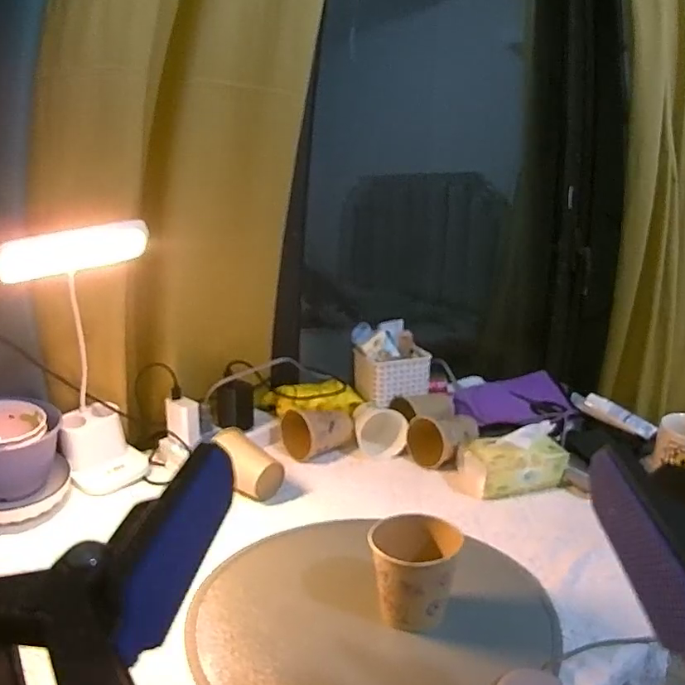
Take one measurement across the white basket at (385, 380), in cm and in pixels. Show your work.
True span ≈ 11.8 cm
Edges: (355, 377), (429, 376)
Apparent span = √((429 - 355)² + (377 - 376)²) = 74 px
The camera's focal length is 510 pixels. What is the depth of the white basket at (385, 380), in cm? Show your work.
Distance = focal length · true span / apparent span = 510 · 11.8 / 74 = 81.3 cm
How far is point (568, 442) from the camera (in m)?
0.689
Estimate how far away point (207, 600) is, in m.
0.368
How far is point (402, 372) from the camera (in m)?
0.775
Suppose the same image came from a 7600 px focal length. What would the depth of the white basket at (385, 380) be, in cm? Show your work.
Distance = focal length · true span / apparent span = 7600 · 11.8 / 74 = 1211.9 cm
